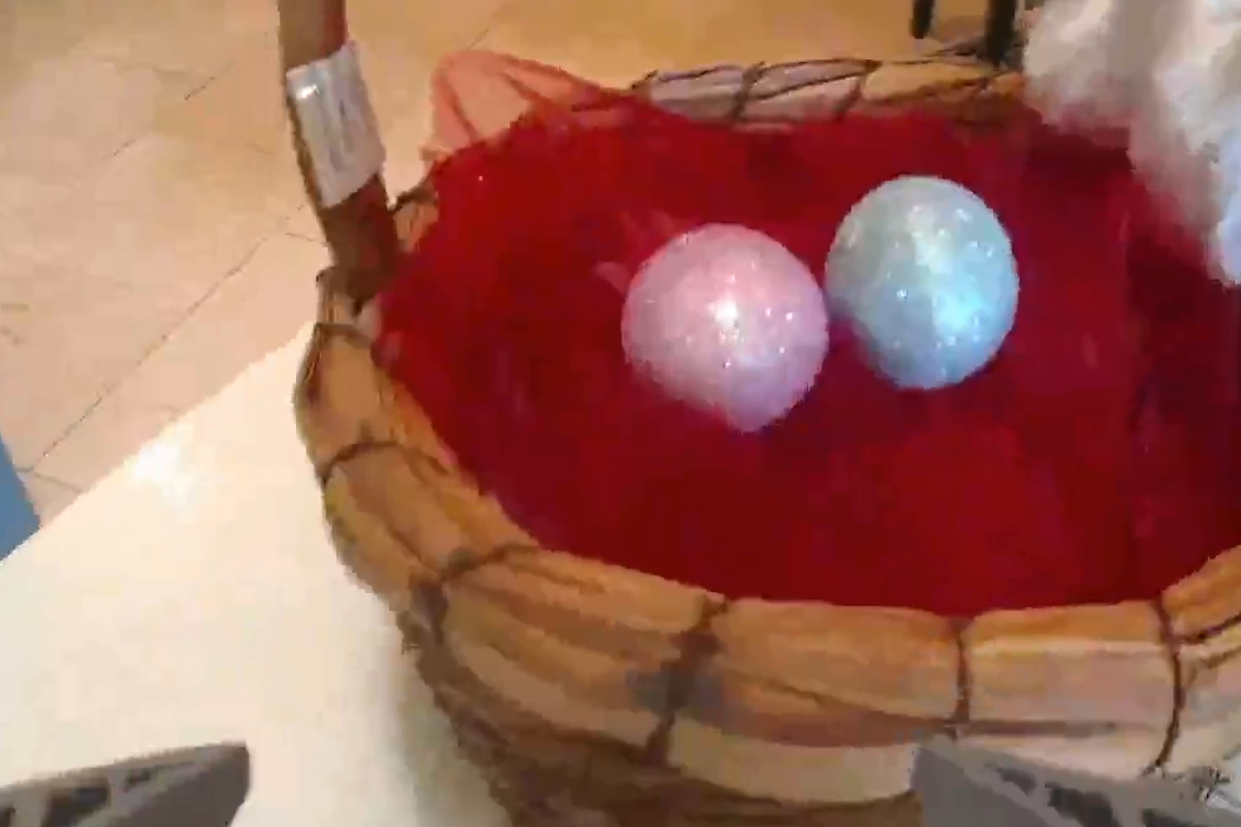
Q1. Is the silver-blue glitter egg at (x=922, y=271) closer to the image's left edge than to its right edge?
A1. no

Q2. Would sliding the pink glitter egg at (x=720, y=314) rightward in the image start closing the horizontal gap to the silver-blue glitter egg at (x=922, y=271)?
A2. yes

